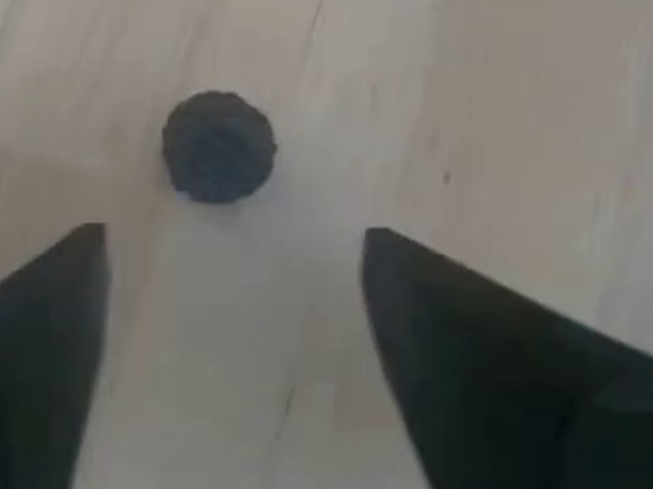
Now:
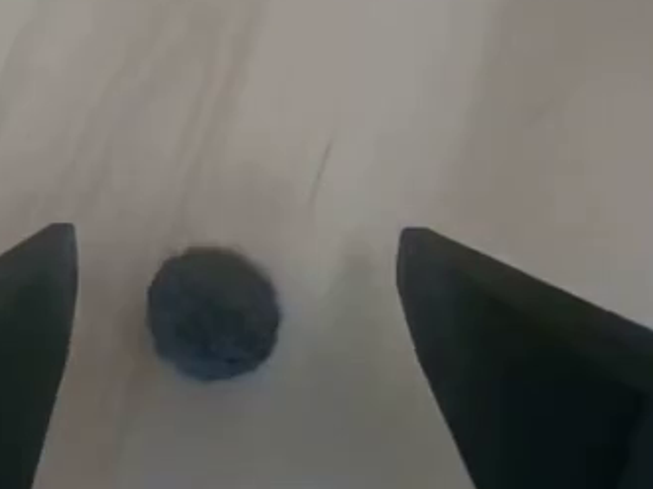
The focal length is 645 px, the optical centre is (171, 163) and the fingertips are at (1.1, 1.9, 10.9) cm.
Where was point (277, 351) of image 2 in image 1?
[273, 180]
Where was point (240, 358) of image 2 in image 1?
[241, 185]
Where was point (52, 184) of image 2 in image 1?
[73, 49]
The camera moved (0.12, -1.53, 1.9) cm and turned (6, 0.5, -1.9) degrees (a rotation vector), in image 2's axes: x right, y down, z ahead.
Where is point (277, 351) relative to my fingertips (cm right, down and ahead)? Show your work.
Match in image 1: (273, 180)
Lens distortion: small
Without the rotation = (273, 180) rotated by (-6, -0.5, 1.9) degrees = (266, 251)
Shift in y = 251 − 351 = -100 px
Pixels from centre = 251 − 163 = 88 px
Depth = (focal length × move down − pixels from centre × move ahead) / shift = (645 × (-1.53) − 88 × 1.9) / (-100) = (-986.85 − 167.2) / (-100) = -1154.05 / (-100) = 11.5 cm
Right of the camera = (x − centre x) × depth / focal length = (277 − 171) × 11.5 / 645 = 1.9 cm
Down from the camera = (y − centre y) × depth / focal length = (351 − 163) × 11.5 / 645 = 3.4 cm
Offset = (right, down, depth) − fingertips = (1.9, 3.4, 11.5) − (1.1, 1.9, 10.9) = (0.8, 1.5, 0.6) cm
Between the fingers? maybe
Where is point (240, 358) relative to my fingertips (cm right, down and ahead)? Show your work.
Match in image 1: (241, 185)
Lens distortion: small
Without the rotation = (241, 185) rotated by (-6, -0.5, 1.9) degrees = (234, 255)
Shift in y = 255 − 358 = -103 px
Pixels from centre = 255 − 163 = 92 px
Depth = (focal length × move down − pixels from centre × move ahead) / shift = (645 × (-1.53) − 92 × 1.9) / (-103) = (-986.85 − 174.8) / (-103) = -1161.65 / (-103) = 11.3 cm
Right of the camera = (x − centre x) × depth / focal length = (240 − 171) × 11.3 / 645 = 1.2 cm
Down from the camera = (y − centre y) × depth / focal length = (358 − 163) × 11.3 / 645 = 3.4 cm
Offset = (right, down, depth) − fingertips = (1.2, 3.4, 11.3) − (1.1, 1.9, 10.9) = (0.1, 1.5, 0.4) cm
Between the fingers? maybe
